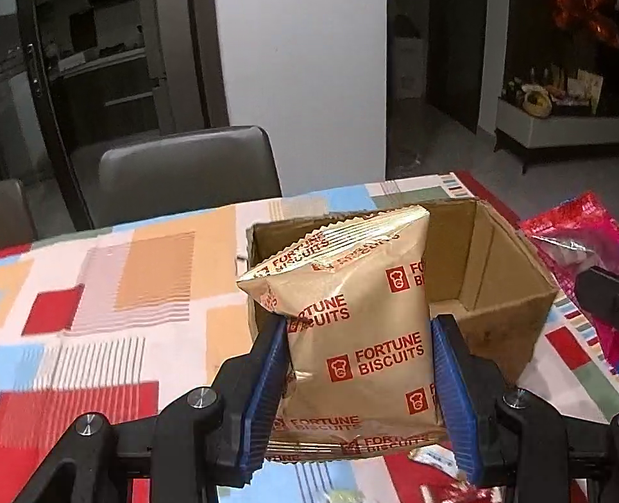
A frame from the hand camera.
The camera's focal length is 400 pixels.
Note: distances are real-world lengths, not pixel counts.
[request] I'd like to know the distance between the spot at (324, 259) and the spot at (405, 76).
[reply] About 3.65 m.
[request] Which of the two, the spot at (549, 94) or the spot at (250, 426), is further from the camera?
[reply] The spot at (549, 94) sits farther back.
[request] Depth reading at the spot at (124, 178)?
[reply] Roughly 0.71 m from the viewpoint.
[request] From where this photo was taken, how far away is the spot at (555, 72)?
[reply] I'd estimate 2.06 m.
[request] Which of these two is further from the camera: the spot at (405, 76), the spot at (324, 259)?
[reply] The spot at (405, 76) is deeper.
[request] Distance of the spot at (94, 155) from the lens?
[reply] Roughly 2.96 m from the viewpoint.
